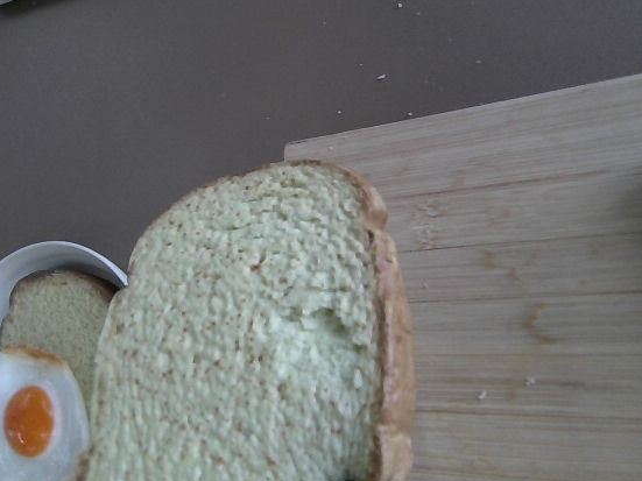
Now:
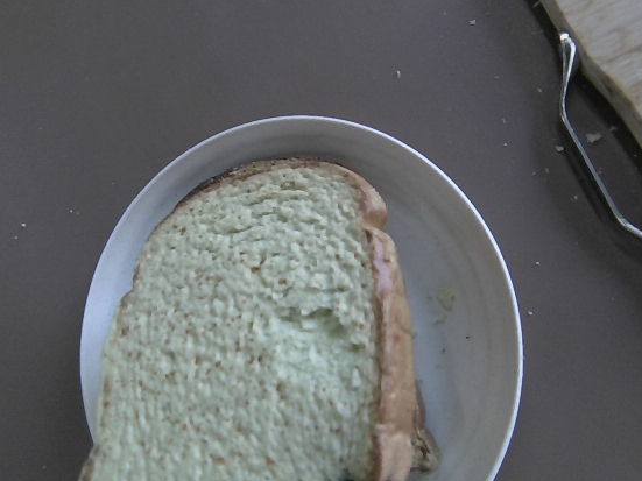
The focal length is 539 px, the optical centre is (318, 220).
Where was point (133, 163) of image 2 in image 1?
[27, 220]
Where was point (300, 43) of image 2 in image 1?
[148, 175]
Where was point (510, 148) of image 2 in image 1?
hidden
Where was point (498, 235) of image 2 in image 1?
hidden
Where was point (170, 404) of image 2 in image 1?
moved
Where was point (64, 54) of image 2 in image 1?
[16, 109]
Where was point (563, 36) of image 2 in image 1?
hidden
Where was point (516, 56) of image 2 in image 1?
hidden
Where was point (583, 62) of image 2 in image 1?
hidden
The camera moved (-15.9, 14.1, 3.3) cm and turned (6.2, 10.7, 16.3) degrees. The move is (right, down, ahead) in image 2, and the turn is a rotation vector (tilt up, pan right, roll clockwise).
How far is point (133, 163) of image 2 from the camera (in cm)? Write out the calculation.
Same point in image 1: (27, 220)
Lens distortion: small
Without the rotation = (27, 220) rotated by (-6.2, -10.7, -16.3) degrees = (-101, 392)
Parallax in x = -101 - 133 = -234 px
Pixels from centre = -101 - 318 = -419 px
Depth = (focal length * move right - pixels from centre * move ahead) / parallax = (539 * (-15.9) - (-419) * 3.3) / (-234) = (-8570.1 - (-1382.7)) / (-234) = -7187.4 / (-234) = 30.7 cm
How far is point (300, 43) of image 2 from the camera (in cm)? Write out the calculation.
Same point in image 1: (148, 175)
Lens distortion: small
Without the rotation = (148, 175) rotated by (-6.2, -10.7, -16.3) degrees = (32, 300)
Parallax in x = 32 - 300 = -268 px
Pixels from centre = 32 - 318 = -286 px
Depth = (focal length * move right - pixels from centre * move ahead) / parallax = (539 * (-15.9) - (-286) * 3.3) / (-268) = (-8570.1 - (-943.8)) / (-268) = -7626.3 / (-268) = 28.5 cm
